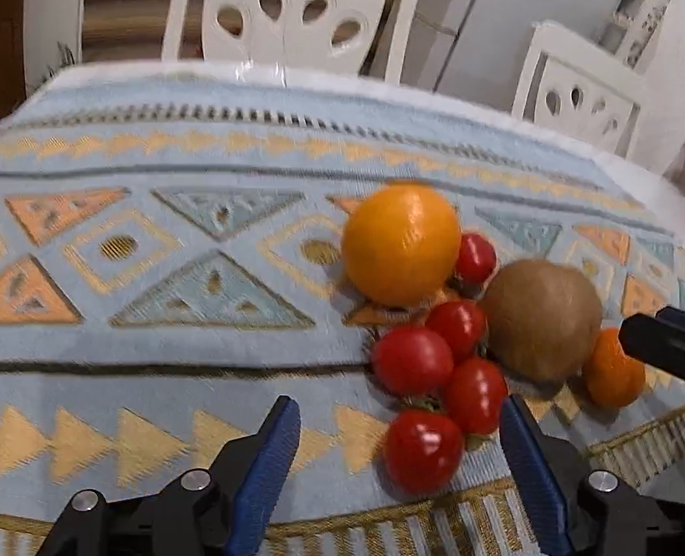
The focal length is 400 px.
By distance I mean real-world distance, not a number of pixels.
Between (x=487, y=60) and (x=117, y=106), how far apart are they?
105.5 centimetres

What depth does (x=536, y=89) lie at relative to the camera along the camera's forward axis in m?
0.589

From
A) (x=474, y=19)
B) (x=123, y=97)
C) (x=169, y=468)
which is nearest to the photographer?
(x=169, y=468)

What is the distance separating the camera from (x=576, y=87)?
60.0 cm

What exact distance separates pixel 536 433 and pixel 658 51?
104.8 centimetres

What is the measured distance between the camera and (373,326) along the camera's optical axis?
6.96 inches

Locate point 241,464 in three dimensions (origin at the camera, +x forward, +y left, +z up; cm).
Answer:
(8.6, 2.5, -4.3)

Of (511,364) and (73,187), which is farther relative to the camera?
(73,187)

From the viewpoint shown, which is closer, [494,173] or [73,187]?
[73,187]

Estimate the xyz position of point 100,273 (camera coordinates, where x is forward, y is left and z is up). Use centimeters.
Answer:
(15.8, 11.0, 0.4)

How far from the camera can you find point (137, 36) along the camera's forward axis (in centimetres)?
127.6

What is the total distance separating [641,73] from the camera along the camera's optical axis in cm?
67.8

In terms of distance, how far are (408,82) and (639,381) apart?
1.156 m

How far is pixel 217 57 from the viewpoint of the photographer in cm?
49.7

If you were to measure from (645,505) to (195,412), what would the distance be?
0.451 ft

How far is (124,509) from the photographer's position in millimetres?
69

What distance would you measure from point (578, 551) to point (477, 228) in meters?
0.215

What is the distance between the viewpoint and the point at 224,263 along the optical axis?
0.588 ft

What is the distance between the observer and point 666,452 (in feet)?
0.508

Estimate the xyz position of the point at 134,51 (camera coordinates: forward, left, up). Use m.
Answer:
(1.323, 0.900, 0.948)

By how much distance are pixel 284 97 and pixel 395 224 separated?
239 millimetres

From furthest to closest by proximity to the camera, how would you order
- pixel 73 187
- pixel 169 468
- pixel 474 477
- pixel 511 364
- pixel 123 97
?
1. pixel 123 97
2. pixel 73 187
3. pixel 511 364
4. pixel 474 477
5. pixel 169 468
